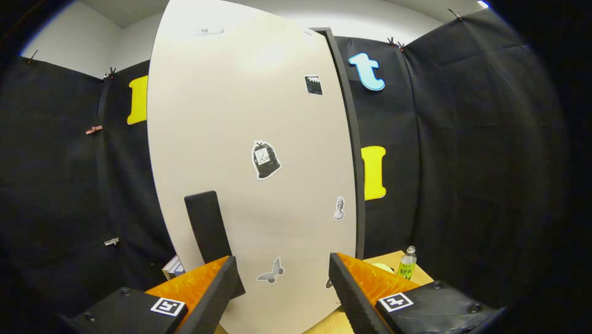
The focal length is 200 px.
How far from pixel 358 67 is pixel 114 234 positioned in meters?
1.602

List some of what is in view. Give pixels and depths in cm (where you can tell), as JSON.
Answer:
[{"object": "butterfly", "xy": [273, 273]}, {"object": "pale cabinet door", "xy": [251, 145]}, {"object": "dark flat handle", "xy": [206, 228]}, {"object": "green-labelled bottle", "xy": [408, 263], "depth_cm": 54.4}]

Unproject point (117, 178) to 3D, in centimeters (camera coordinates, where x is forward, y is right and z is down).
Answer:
(69.2, -85.3, 5.4)

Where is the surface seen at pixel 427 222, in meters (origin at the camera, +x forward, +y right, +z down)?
(0.901, 0.728, 0.338)

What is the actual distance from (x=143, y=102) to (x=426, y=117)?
1434 mm

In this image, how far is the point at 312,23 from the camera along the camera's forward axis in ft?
2.823

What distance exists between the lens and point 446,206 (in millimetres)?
782

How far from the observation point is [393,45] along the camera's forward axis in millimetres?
882

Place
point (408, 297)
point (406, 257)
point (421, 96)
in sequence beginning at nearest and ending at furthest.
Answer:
point (408, 297)
point (406, 257)
point (421, 96)

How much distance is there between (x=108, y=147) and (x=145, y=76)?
0.468 meters

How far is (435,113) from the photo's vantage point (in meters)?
0.802

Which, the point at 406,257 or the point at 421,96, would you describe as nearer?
the point at 406,257

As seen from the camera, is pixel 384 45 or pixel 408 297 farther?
pixel 384 45

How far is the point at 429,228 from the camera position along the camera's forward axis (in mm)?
880

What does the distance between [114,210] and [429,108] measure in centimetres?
170.5

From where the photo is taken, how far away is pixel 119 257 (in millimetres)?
660

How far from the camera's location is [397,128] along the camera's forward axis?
0.917m

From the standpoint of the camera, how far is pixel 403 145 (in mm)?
925
